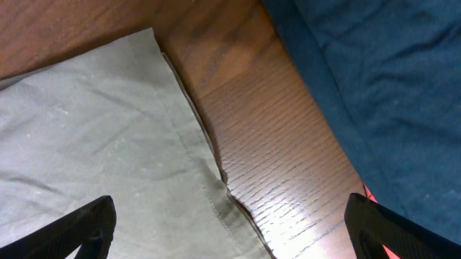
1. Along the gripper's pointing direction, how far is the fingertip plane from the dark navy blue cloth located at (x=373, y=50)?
Approximately 9.7 centimeters
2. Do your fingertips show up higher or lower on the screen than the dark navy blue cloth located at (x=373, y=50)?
Lower
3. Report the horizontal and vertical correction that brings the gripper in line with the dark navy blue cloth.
10.0 centimeters right and 5.4 centimeters up
